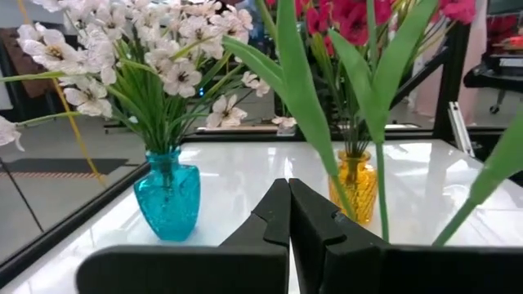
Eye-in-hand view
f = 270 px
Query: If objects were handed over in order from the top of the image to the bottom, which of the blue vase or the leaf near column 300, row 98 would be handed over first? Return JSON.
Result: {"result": "the leaf"}
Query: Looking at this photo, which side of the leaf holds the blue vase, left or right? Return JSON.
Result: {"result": "left"}
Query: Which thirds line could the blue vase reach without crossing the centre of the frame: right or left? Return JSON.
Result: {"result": "left"}
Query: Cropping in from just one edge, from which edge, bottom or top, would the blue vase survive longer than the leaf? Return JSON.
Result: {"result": "top"}
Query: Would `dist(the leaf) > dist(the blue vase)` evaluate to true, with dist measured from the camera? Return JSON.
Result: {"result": "no"}
